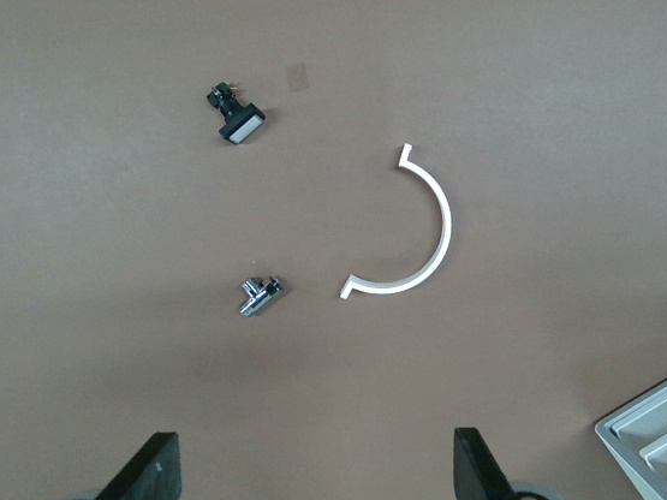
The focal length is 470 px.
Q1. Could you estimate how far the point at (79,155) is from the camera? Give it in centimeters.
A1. around 57.5 cm

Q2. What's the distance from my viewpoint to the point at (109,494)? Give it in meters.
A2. around 0.116 m

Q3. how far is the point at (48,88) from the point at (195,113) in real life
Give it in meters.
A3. around 0.179 m

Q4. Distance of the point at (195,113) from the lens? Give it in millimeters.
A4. around 556 mm

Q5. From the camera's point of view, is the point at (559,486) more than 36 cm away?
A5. yes

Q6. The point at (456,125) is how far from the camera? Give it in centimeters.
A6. around 53.3 cm

